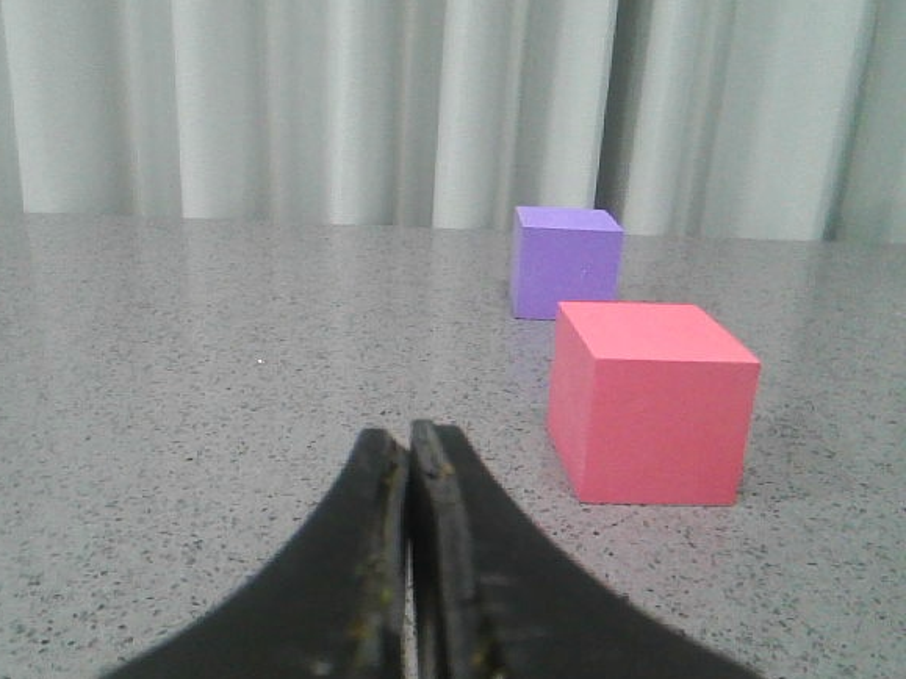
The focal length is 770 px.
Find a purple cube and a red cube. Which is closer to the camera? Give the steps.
Purple cube: pixel (567, 247), depth ≈ 46.3 cm
Red cube: pixel (653, 384), depth ≈ 27.3 cm
Depths: 27.3 < 46.3
Closer: red cube
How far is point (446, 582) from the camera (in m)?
0.09
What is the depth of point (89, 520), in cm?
27.0
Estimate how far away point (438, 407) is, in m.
0.36
